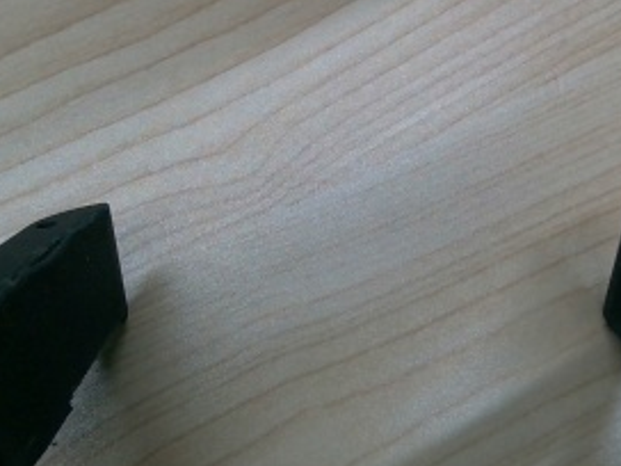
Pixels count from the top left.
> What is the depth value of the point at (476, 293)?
98 millimetres.
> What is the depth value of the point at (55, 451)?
90 millimetres.
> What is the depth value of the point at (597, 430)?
88 millimetres.
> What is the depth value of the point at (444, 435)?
89 millimetres.
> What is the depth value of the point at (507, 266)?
100 millimetres.
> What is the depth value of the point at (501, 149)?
110 millimetres.
